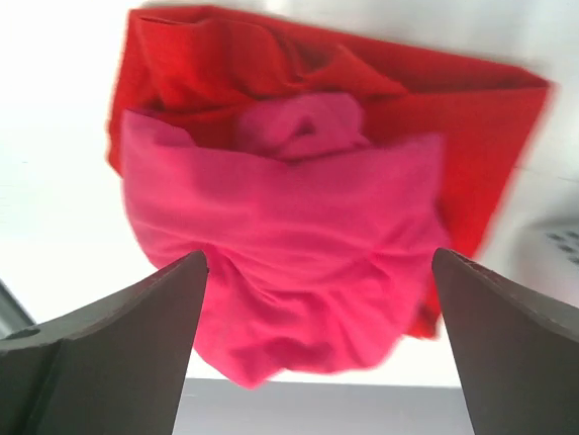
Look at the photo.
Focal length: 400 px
(1) Say the depth of the spot at pixel (260, 61).
Options: 19.9cm | 12.9cm
Solution: 19.9cm
(2) Find the distance between the spot at pixel (354, 379) and the camera.
Options: 41.5cm | 65.7cm
Solution: 41.5cm
(3) How far from the spot at pixel (533, 199) is the spot at pixel (523, 173)?
Options: 2.4cm | 4.4cm | 1.3cm
Solution: 2.4cm
(4) How far is the spot at pixel (283, 18) to the spot at pixel (354, 379)?
Options: 72.0cm | 35.7cm
Solution: 35.7cm
(5) Is the spot at pixel (398, 251) farther from the camera than the spot at pixel (283, 18)?
Options: Yes | No
Solution: Yes
